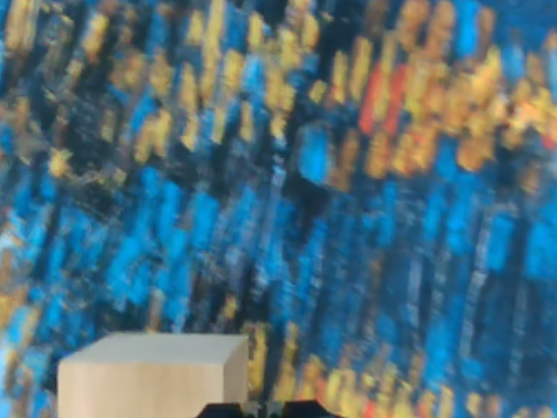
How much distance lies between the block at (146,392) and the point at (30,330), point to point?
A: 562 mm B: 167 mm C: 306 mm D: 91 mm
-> D
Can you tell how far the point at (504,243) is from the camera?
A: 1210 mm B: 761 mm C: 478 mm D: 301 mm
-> D
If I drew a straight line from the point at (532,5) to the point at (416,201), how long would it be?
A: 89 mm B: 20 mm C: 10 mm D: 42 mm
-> A
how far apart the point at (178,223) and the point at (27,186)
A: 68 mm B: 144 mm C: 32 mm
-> A
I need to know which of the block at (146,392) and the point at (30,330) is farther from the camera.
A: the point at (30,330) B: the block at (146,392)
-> A
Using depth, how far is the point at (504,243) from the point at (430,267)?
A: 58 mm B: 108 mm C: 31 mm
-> C
